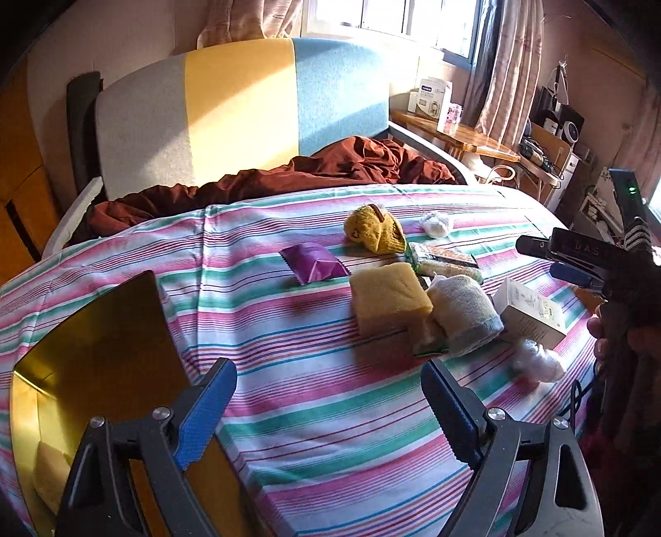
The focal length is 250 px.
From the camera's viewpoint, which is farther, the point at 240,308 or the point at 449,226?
the point at 449,226

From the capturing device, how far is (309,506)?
0.135 meters

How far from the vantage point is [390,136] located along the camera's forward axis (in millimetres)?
870

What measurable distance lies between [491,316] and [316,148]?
33.67 inches

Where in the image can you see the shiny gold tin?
(95, 343)

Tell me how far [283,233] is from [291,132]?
644 millimetres

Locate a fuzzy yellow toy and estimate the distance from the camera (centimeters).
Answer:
[374,229], 29.2 centimeters

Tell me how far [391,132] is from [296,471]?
1065 mm

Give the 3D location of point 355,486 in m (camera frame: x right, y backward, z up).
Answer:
(0.020, -0.146, -0.148)

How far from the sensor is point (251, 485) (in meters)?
0.143

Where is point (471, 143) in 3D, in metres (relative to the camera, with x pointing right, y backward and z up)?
(0.565, -0.766, 0.573)

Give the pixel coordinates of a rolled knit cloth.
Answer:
(462, 313)

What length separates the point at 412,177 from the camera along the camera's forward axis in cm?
62.2

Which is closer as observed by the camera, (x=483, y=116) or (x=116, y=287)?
(x=116, y=287)

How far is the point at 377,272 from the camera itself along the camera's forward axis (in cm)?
23.0

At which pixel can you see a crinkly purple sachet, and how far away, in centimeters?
(313, 264), 25.0 centimeters

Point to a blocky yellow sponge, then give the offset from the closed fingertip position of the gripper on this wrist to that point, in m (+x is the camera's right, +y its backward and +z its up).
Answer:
(388, 295), offset (0.051, -0.083, 0.029)

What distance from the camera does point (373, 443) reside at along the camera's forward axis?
0.170 metres

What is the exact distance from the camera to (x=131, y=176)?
0.625 meters

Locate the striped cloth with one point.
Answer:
(330, 413)

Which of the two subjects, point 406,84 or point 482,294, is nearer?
point 482,294

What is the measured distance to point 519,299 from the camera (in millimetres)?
220

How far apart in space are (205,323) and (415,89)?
1461mm
